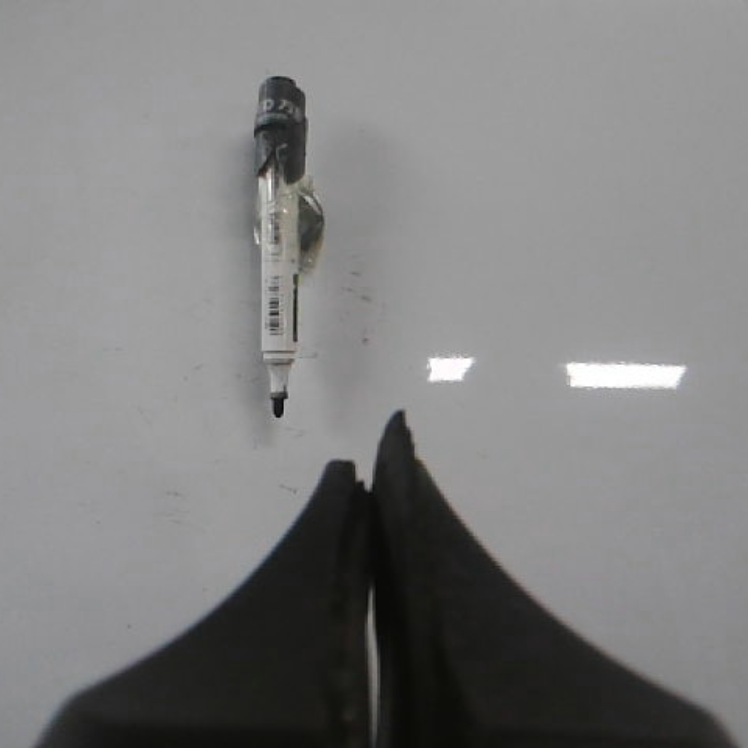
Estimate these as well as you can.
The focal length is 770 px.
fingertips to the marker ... 0.204 m
